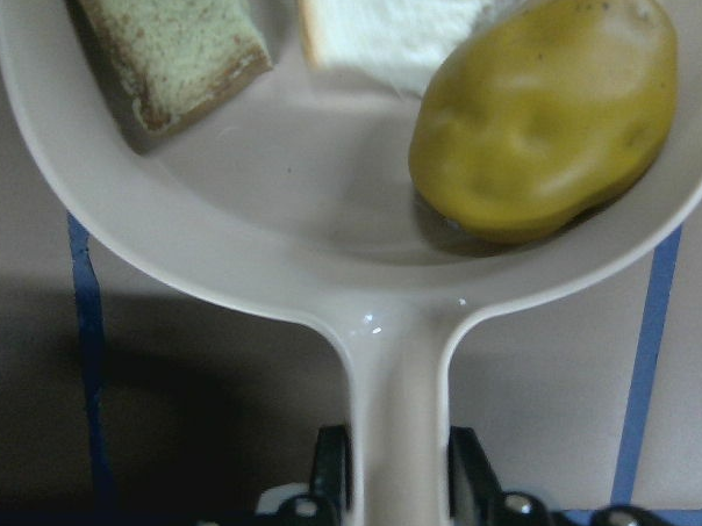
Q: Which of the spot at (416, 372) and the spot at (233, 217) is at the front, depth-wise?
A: the spot at (416, 372)
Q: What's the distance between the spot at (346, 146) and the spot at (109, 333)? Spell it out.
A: thirteen centimetres
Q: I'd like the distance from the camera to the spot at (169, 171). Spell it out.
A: nineteen centimetres
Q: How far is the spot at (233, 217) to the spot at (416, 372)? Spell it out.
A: nine centimetres
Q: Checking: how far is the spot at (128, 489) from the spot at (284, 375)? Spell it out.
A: nine centimetres
